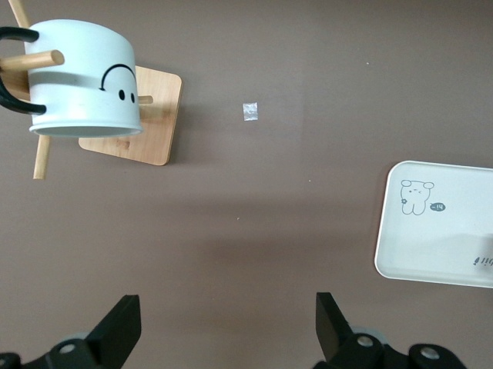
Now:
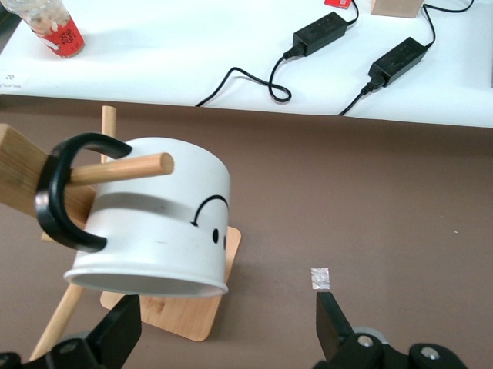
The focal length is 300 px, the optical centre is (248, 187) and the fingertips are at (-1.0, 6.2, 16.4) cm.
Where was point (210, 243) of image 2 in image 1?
[118, 100]
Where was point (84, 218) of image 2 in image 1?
[27, 90]
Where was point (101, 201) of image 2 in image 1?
[32, 77]
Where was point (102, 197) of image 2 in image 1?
[32, 74]
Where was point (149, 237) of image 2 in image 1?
[73, 101]
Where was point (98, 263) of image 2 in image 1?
[46, 121]
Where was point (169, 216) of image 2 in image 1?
[81, 86]
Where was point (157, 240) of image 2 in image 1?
[78, 103]
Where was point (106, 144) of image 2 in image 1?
[19, 34]
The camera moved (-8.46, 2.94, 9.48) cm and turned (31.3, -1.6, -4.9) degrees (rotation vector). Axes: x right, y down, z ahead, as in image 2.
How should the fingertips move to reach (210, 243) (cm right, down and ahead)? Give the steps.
In image 1: (118, 100)
Lens distortion: small
Without the rotation = (118, 100) rotated by (-31.3, 1.6, 4.9) degrees = (130, 258)
Parallax in x = 130 - 210 = -80 px
Pixels from centre = 130 - 248 = -118 px
Depth = (focal length · move right - pixels from centre · move ahead) / parallax = (300 · (-8.46) - (-118) · 9.48) / (-80) = (-2538 - (-1118.64)) / (-80) = -1419.36 / (-80) = 17.7 cm
Right of the camera = (x - centre x) · depth / focal length = (210 - 248) · 17.7 / 300 = -2.2 cm
Down from the camera = (y - centre y) · depth / focal length = (243 - 187) · 17.7 / 300 = 3.3 cm
Offset = (right, down, depth) - fingertips = (-2.2, 3.3, 17.7) - (-1.0, 6.2, 16.4) = (-1.2, -2.9, 1.3) cm
Between the fingers? no
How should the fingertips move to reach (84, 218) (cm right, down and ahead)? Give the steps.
In image 1: (27, 90)
Lens distortion: small
Without the rotation = (27, 90) rotated by (-31.3, 1.6, 4.9) degrees = (49, 241)
Parallax in x = 49 - 84 = -35 px
Pixels from centre = 49 - 248 = -199 px
Depth = (focal length · move right - pixels from centre · move ahead) / parallax = (300 · (-8.46) - (-199) · 9.48) / (-35) = (-2538 - (-1886.52)) / (-35) = -651.48 / (-35) = 18.6 cm
Right of the camera = (x - centre x) · depth / focal length = (84 - 248) · 18.6 / 300 = -10.2 cm
Down from the camera = (y - centre y) · depth / focal length = (218 - 187) · 18.6 / 300 = 1.9 cm
Offset = (right, down, depth) - fingertips = (-10.2, 1.9, 18.6) - (-1.0, 6.2, 16.4) = (-9.2, -4.3, 2.2) cm
Between the fingers? no
